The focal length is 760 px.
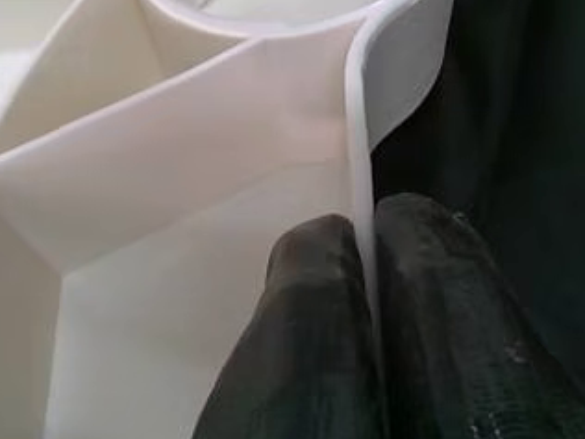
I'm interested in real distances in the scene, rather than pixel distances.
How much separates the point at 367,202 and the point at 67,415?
0.067m

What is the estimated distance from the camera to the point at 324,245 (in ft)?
0.254

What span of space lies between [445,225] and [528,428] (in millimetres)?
27

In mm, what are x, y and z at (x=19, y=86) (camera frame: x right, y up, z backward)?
(-48, 24, -133)

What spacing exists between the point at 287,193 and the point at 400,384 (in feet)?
0.212

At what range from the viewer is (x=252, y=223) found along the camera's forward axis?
129 millimetres

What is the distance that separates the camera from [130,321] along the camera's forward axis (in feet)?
0.429

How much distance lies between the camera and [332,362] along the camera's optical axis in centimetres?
6.3

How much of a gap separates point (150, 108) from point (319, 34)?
2.8cm

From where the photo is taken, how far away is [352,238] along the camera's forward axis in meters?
0.081

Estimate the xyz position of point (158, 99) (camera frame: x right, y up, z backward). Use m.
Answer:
(-0.020, 0.018, -0.114)

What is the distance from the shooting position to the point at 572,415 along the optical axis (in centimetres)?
6.1

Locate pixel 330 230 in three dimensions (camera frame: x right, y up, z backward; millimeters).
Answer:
(4, -1, -81)

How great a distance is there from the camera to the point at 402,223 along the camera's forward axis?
8.2cm

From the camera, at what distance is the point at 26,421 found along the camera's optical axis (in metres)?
0.121

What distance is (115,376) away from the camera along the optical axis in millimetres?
127

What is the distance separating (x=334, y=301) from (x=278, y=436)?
15mm
